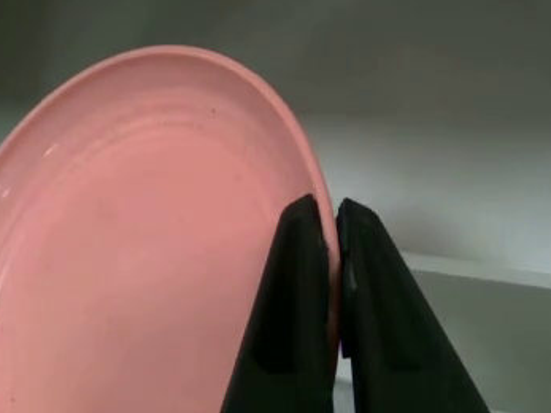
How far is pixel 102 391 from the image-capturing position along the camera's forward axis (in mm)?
158

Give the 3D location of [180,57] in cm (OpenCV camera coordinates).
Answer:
(-2.7, -4.2, 15.0)

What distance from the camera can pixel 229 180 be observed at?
0.149m

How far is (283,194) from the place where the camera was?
13.6 centimetres

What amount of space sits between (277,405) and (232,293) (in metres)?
0.072

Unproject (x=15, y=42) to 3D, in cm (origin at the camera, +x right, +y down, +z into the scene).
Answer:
(-21.3, -13.4, 43.6)

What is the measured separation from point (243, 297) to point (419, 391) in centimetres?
7.3

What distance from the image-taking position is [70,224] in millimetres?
181

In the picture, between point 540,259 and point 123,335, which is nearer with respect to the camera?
point 123,335

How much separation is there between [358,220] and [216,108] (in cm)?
6.6

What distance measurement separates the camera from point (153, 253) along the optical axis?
0.528ft

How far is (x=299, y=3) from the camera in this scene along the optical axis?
0.370m

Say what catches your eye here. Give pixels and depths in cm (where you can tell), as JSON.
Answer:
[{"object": "plate", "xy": [105, 294], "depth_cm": 16.8}, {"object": "cabinet shelf", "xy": [534, 283]}]

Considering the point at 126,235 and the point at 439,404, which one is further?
the point at 126,235

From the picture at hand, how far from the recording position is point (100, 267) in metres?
0.171

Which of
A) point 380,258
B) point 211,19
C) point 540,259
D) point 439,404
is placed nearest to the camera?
point 439,404

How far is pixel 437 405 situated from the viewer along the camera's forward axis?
0.070m

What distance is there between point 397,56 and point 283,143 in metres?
0.214
